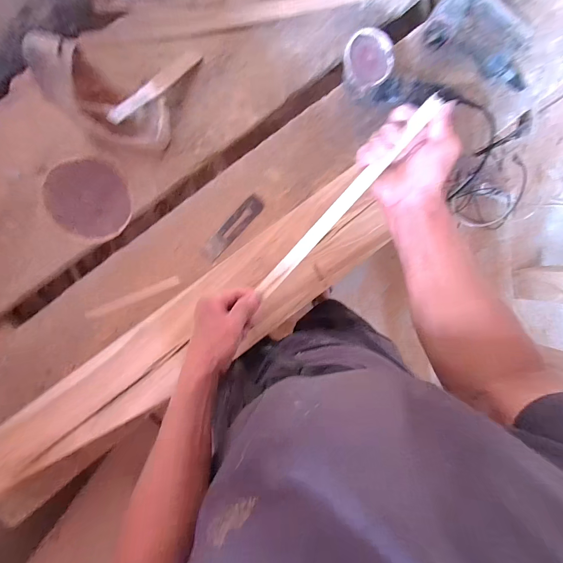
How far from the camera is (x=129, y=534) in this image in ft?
0.859

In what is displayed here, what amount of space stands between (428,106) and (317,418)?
380 mm

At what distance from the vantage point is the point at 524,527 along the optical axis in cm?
15.7

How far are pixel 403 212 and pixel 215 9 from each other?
59.9 cm

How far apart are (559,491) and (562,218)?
6.689 ft

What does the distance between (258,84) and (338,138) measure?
206mm

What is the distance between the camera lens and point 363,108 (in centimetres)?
65.2

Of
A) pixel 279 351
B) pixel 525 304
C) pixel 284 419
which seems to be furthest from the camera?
pixel 525 304

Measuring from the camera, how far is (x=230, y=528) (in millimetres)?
208

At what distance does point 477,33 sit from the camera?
2.235 ft

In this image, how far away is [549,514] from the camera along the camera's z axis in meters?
0.159

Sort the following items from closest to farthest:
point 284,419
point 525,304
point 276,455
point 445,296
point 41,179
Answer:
point 276,455 < point 284,419 < point 445,296 < point 41,179 < point 525,304

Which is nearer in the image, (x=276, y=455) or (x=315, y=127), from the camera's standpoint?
(x=276, y=455)

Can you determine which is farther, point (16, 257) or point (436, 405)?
point (16, 257)

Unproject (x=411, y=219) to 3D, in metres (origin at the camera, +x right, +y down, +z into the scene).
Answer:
(0.157, -0.075, 0.357)

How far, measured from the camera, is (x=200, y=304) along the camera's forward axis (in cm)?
36.4

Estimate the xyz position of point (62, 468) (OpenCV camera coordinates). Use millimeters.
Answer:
(-511, 438, 625)

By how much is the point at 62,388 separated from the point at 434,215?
61.4cm

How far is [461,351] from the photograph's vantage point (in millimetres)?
317

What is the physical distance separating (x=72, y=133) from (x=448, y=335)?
700mm

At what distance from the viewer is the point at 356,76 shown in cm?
56.7

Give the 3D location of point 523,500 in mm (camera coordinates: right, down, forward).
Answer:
(140, 128, 169)

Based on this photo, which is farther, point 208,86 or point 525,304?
point 525,304
